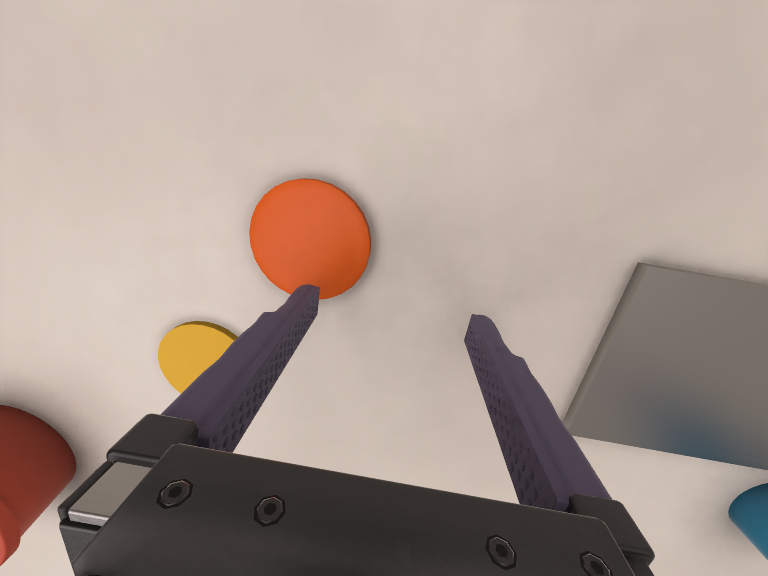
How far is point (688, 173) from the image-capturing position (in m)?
0.158

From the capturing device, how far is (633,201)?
0.164m

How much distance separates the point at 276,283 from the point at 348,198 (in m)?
0.067

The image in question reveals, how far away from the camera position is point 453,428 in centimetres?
22.5

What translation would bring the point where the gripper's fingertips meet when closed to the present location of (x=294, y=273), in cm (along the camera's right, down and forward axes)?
(-5.7, -2.2, 1.5)

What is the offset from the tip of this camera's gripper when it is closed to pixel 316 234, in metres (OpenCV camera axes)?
(-0.042, -0.044, 0.006)

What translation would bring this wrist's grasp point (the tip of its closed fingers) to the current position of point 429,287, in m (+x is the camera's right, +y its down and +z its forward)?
(0.023, -0.014, 0.021)

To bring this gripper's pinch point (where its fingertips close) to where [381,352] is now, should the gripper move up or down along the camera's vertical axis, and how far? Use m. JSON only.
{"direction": "down", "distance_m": 0.029}

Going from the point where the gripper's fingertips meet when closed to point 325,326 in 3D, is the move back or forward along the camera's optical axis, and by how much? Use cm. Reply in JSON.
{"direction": "forward", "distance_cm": 3.5}

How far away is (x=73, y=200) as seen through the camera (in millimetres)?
184

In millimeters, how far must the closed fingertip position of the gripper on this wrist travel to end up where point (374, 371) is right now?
63

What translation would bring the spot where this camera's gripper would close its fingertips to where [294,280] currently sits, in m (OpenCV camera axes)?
(-0.058, -0.018, 0.017)

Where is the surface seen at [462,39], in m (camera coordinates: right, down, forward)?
(0.036, -0.115, 0.145)

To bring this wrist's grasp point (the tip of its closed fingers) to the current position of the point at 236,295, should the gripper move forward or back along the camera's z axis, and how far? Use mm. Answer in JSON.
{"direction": "forward", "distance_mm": 32}

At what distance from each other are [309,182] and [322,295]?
64 millimetres

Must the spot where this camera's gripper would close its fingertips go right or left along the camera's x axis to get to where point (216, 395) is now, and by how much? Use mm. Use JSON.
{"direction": "left", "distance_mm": 49}

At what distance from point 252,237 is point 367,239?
66mm

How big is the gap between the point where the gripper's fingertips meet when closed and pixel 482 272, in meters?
0.060

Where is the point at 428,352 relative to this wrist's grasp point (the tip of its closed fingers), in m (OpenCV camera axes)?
(0.024, 0.028, 0.037)

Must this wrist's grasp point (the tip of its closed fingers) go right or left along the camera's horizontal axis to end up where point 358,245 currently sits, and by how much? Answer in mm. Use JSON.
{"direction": "left", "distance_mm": 19}
